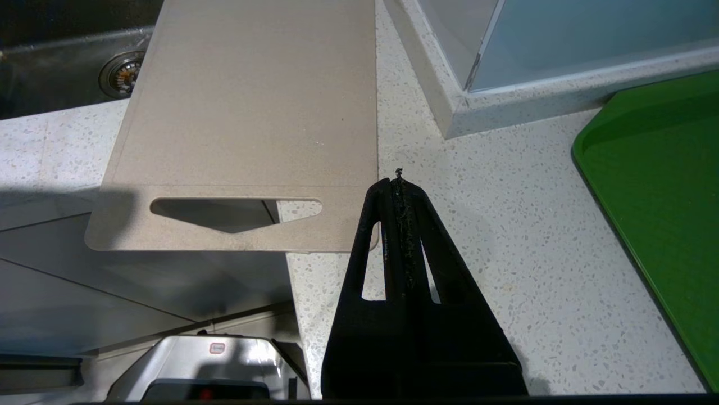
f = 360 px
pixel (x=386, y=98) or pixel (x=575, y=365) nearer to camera pixel (x=575, y=365)
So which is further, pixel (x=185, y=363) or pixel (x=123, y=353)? pixel (x=123, y=353)
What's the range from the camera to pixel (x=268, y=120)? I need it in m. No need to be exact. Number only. 0.35
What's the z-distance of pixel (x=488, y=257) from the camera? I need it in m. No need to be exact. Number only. 0.29
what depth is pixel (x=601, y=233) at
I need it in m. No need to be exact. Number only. 0.30
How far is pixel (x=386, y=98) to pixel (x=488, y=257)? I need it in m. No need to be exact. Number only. 0.18
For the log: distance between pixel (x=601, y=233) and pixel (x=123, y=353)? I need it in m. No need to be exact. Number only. 1.29
